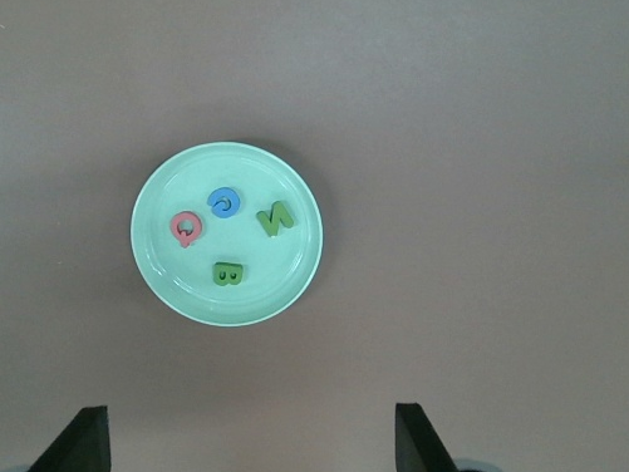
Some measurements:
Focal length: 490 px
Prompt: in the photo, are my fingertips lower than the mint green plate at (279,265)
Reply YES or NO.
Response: YES.

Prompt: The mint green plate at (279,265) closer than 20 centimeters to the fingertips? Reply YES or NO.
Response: NO.

